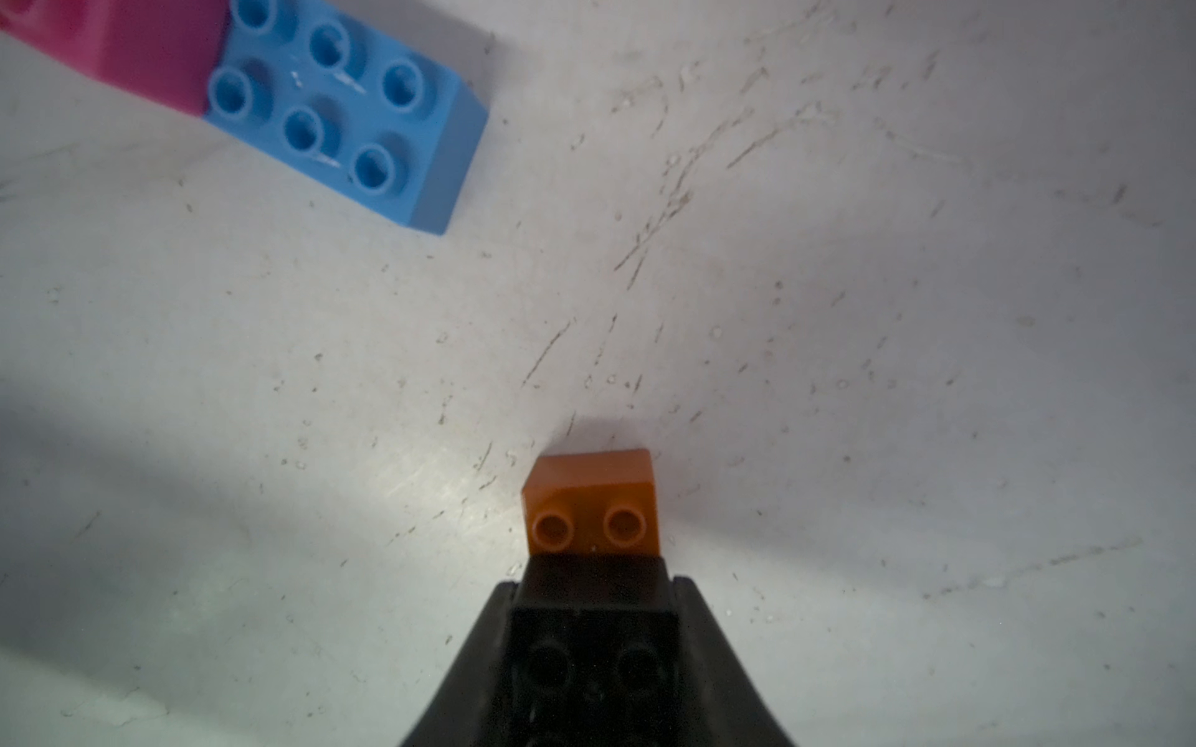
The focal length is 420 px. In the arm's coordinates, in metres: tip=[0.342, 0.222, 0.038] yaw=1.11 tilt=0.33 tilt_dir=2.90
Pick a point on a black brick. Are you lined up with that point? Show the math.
Black brick: at (593, 647)
Where the gripper would land: (593, 604)
Offset right in the image ~ 0.000 m
Offset up in the image ~ 0.004 m
Image right, in the arm's axes = (cos(yaw), sin(yaw)) = (cos(1.11), sin(1.11)) = (0.445, 0.896)
Image up, in the arm's axes = (-sin(yaw), cos(yaw)) = (-0.896, 0.445)
Move = offset right * image right + offset up * image up = 0.000 * (0.445, 0.896) + 0.004 * (-0.896, 0.445) = (-0.004, 0.002) m
Target = tip + move = (0.342, 0.222) + (-0.004, 0.002) = (0.338, 0.224) m
Distance to move = sqrt((-0.004)**2 + 0.002**2) = 0.004 m
Lined up (within 0.02 m)? 0.004 < 0.02, so yes
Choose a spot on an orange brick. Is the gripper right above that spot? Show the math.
Orange brick: at (593, 501)
Where the gripper would land: (593, 604)
Offset right in the image ~ -0.001 m
Offset up in the image ~ 0.022 m
Image right, in the arm's axes = (cos(yaw), sin(yaw)) = (cos(1.11), sin(1.11)) = (0.445, 0.896)
Image up, in the arm's axes = (-sin(yaw), cos(yaw)) = (-0.896, 0.445)
Move = offset right * image right + offset up * image up = -0.001 * (0.445, 0.896) + 0.022 * (-0.896, 0.445) = (-0.020, 0.009) m
Target = tip + move = (0.342, 0.222) + (-0.020, 0.009) = (0.322, 0.231) m
Distance to move = sqrt((-0.020)**2 + 0.009**2) = 0.022 m
Lined up (within 0.02 m)? 0.022 >= 0.02, so no
